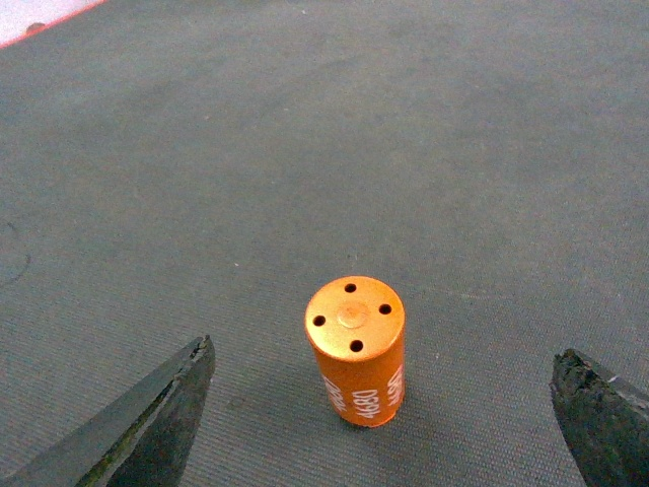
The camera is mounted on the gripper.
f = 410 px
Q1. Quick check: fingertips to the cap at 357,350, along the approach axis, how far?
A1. 5.6 cm

